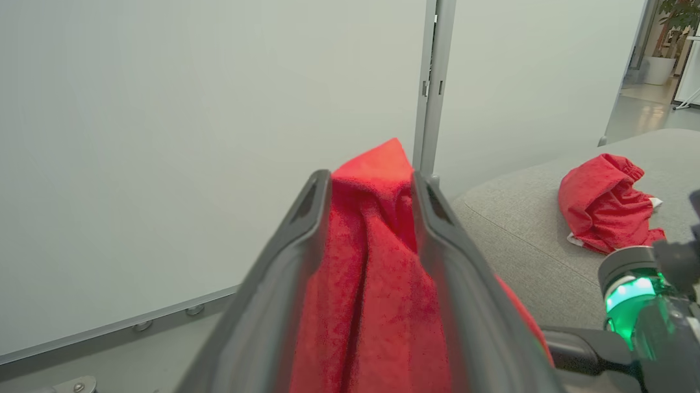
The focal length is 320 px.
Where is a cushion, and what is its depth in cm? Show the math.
Position in the image: (604, 203)
Endpoints: (566, 222), (643, 192)
Size in pixels = √((643 - 566)² + (222 - 192)²) = 83 px
True size ≈ 10.9 cm
Depth = focal length × true size / size in pixels = 320 × 10.9 / 83 = 42.0 cm
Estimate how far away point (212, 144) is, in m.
0.610
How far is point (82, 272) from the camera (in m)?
0.590
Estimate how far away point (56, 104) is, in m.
0.472
